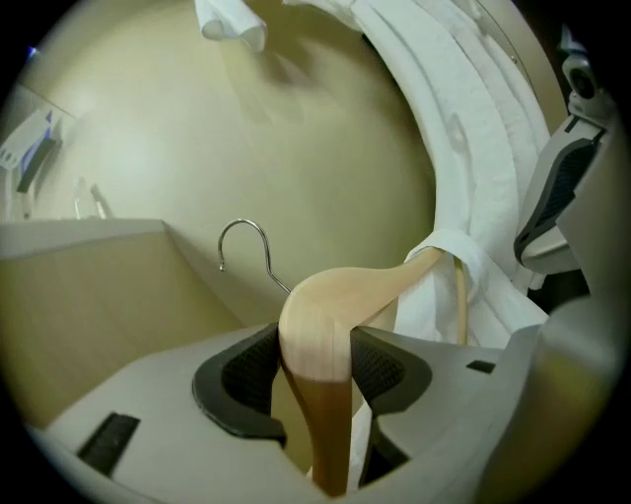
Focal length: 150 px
Question: camera to the surface at (264, 308) longer than camera to the surface at (230, 166)?
[a] Yes [b] No
Answer: a

Question: Could you tell me how far apart the surface at (305, 233) and the surface at (394, 220) really are?
[a] 15.5 in [b] 10.6 in
Answer: b

Question: How long would a straight line from the surface at (264, 308) to the surface at (178, 278) be?
[a] 11.8 in [b] 19.4 in [c] 32.0 in [d] 7.2 in
Answer: d

Question: Which of the two, the surface at (305, 233) or the surface at (178, 278), is further from the camera?
[a] the surface at (305, 233) [b] the surface at (178, 278)
Answer: a

Question: What's the distance from my viewpoint to the surface at (204, 283)?
[a] 14.5 in [b] 10.1 in [c] 20.9 in [d] 30.0 in
Answer: b

Question: How far from the camera would you say the surface at (205, 304) is?
[a] 9.4 in [b] 2.7 in [c] 5.0 in [d] 1.4 in
Answer: a

